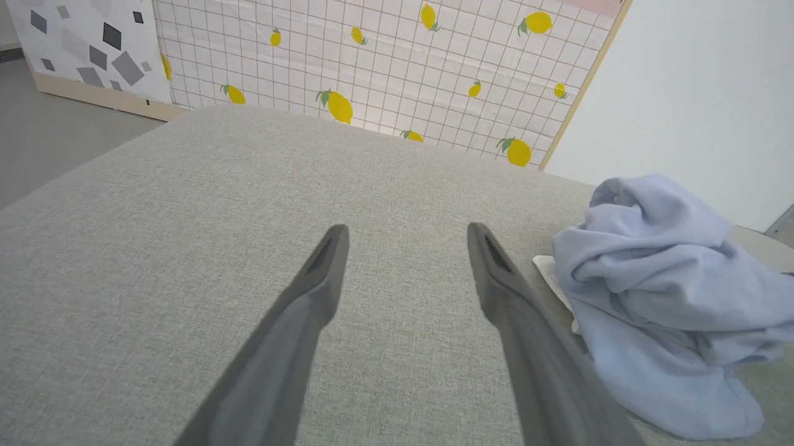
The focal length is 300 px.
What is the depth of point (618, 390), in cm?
18.6
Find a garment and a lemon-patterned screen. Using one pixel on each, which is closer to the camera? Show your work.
Garment: pixel (670, 298), depth ≈ 16.6 cm
Lemon-patterned screen: pixel (373, 62), depth ≈ 85.6 cm
Depths: 16.6 < 85.6
Closer: garment
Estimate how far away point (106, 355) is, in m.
0.157
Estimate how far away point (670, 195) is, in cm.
19.3
